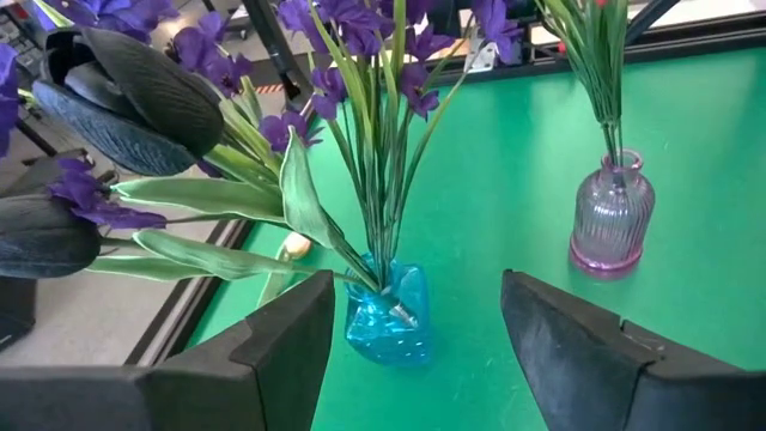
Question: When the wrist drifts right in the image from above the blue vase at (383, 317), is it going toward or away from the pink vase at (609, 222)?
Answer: Toward.

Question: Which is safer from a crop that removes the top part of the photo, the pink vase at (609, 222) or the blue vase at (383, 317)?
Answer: The blue vase.

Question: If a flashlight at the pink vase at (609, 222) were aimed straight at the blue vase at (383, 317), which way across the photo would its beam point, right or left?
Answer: Left.

